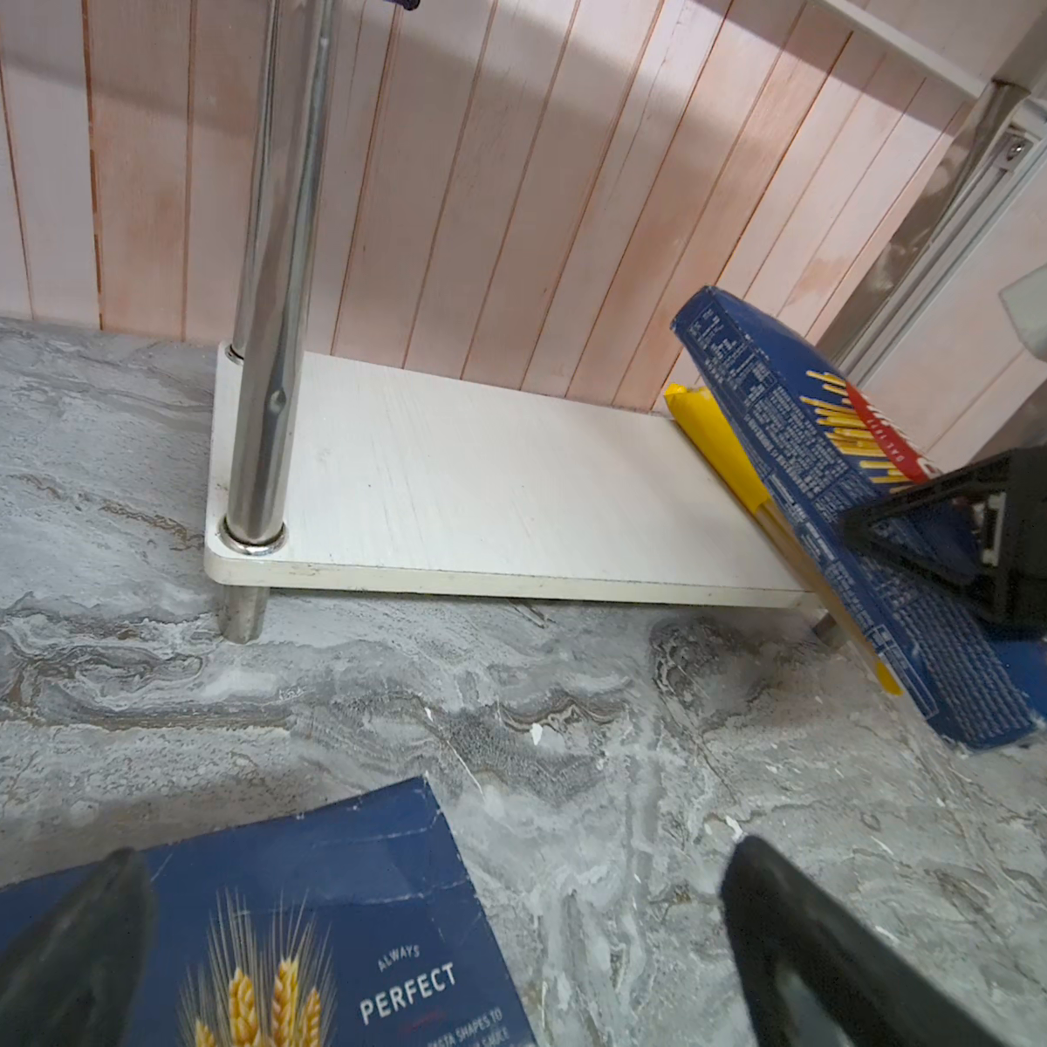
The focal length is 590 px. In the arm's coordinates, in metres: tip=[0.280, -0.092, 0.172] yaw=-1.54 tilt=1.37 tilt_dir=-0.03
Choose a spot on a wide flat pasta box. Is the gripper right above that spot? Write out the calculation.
Wide flat pasta box: at (340, 906)
Spot straight below the gripper: below the image
Offset right in the image ≈ -0.002 m
Offset up in the image ≈ 0.030 m
Image right, in the arm's axes = (cos(yaw), sin(yaw)) = (cos(-1.54), sin(-1.54)) = (0.031, -1.000)
Image up, in the arm's axes = (-sin(yaw), cos(yaw)) = (1.000, 0.031)
Move = offset right · image right + offset up · image up = -0.002 · (0.031, -1.000) + 0.030 · (1.000, 0.031) = (0.030, 0.003) m
New position = tip + move = (0.280, -0.092) + (0.030, 0.003) = (0.310, -0.089) m
Distance to move = √(0.030² + 0.003²) = 0.030 m
Lined up (within 0.02 m)? 0.030 ≥ 0.02, so no
